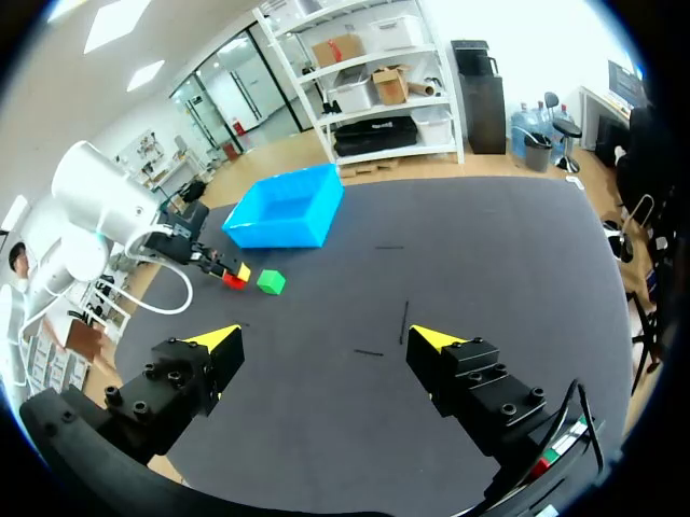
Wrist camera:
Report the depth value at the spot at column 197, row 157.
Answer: The distance from the camera to the spot at column 197, row 157 is 368 centimeters.
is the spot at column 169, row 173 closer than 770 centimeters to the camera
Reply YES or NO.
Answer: YES
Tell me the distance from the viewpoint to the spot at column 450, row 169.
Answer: In camera coordinates, the spot at column 450, row 169 has a depth of 150 centimeters.
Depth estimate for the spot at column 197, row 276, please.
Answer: Along the camera's viewing axis, the spot at column 197, row 276 is 50 centimeters out.
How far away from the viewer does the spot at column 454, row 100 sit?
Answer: The spot at column 454, row 100 sits 116 centimeters from the camera.
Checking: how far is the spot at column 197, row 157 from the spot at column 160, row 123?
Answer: The segment joining the spot at column 197, row 157 and the spot at column 160, row 123 has a length of 115 centimeters.
